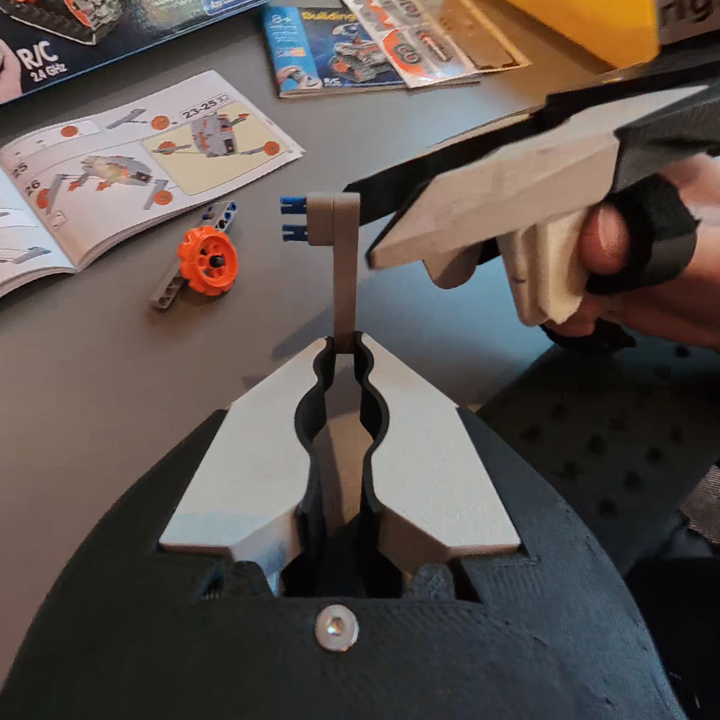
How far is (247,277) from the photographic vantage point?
0.243m

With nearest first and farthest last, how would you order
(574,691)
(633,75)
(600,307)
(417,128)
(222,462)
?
(574,691) < (222,462) < (633,75) < (600,307) < (417,128)

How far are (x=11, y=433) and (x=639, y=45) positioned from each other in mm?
566

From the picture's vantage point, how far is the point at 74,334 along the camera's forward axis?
0.707 feet

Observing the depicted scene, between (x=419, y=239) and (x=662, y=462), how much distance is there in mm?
192

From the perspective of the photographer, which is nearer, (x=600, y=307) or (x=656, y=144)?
(x=656, y=144)

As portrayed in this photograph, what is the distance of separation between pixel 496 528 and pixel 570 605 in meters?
0.015

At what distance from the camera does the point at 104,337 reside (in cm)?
21.7

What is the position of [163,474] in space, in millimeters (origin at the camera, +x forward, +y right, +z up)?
(75, -42, -24)

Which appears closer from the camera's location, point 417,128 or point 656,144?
point 656,144

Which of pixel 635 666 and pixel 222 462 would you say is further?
pixel 222 462

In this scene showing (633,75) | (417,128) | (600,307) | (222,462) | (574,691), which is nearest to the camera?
(574,691)

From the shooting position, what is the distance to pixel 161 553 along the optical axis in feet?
0.201

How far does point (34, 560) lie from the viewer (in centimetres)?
16.7

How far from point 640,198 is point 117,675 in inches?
6.40

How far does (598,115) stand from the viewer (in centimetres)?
11.1

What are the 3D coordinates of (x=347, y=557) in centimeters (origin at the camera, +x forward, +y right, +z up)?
(16.6, -0.6, -9.1)

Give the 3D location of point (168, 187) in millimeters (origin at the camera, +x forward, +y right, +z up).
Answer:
(260, -137, 122)

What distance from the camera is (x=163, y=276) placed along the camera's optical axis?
23.8 centimetres

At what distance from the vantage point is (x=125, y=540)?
6.3 centimetres

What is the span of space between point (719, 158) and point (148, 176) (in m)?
0.463

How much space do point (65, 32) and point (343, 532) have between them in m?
0.383

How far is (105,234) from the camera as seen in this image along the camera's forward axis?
23.2cm
